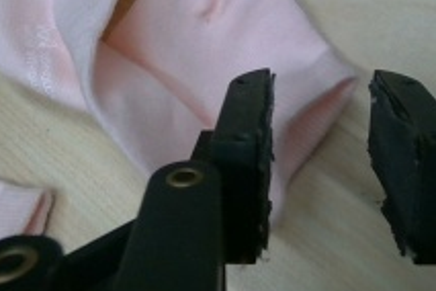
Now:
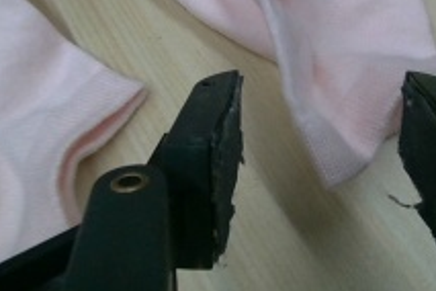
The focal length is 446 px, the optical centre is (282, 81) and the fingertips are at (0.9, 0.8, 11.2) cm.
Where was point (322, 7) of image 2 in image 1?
[195, 46]
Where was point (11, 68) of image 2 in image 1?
out of view
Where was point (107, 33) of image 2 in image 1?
[0, 147]
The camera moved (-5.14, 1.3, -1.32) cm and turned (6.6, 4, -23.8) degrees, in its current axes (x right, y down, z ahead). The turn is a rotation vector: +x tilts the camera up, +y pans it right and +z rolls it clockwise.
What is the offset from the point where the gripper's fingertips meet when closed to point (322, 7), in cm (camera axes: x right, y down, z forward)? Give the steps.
Same point in image 1: (195, 46)
Lens distortion: small
With the camera's turn undone = (195, 46) rotated by (-6.6, -4, 23.8) degrees = (175, 57)
Shift in x = 175 - 322 = -147 px
Pixels from centre = 175 - 282 = -107 px
Depth = (focal length · move right - pixels from centre · move ahead) / shift = (446 · (-5.14) - (-107) · (-1.32)) / (-147) = (-2292.44 - 141.24) / (-147) = -2433.68 / (-147) = 16.6 cm
Right of the camera = (x - centre x) · depth / focal length = (322 - 282) · 16.6 / 446 = 1.5 cm
Down from the camera = (y - centre y) · depth / focal length = (7 - 81) · 16.6 / 446 = -2.8 cm
Offset = (right, down, depth) - fingertips = (1.5, -2.8, 16.6) - (0.9, 0.8, 11.2) = (0.6, -3.6, 5.4) cm
Would the fingertips close on that exact spot? no
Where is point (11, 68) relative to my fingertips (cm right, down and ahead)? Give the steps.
Same point in image 1: out of view, so can't triangulate
Estimated depth ≈ 14.4 cm
Right of the camera = (x - centre x) · depth / focal length = (11 - 282) · 14.4 / 446 = -8.7 cm
Down from the camera = (y - centre y) · depth / focal length = (68 - 81) · 14.4 / 446 = -0.4 cm
Offset = (right, down, depth) - fingertips = (-8.7, -0.4, 14.4) - (0.9, 0.8, 11.2) = (-9.6, -1.2, 3.2) cm
Would the fingertips close on that exact spot? no
